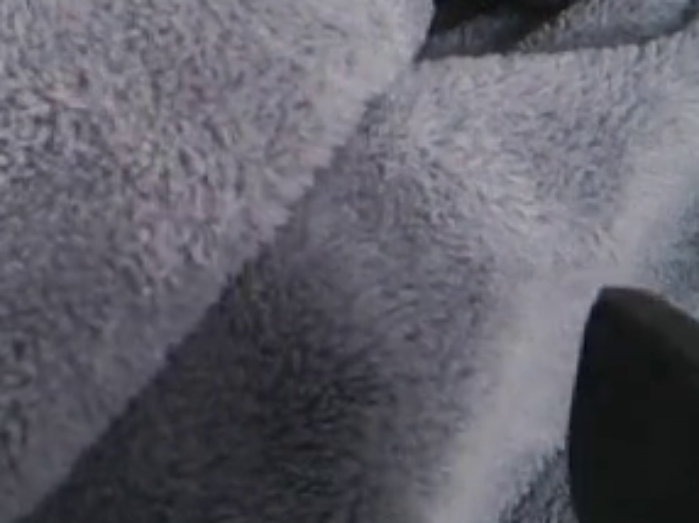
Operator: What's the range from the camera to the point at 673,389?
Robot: About 10.7 cm.
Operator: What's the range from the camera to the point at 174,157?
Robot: About 14.5 cm.
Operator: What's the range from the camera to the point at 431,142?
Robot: About 16.4 cm.
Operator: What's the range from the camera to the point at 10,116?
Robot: About 14.1 cm.
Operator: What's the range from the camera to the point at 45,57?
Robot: About 14.5 cm.
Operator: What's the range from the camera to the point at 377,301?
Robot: About 15.6 cm.
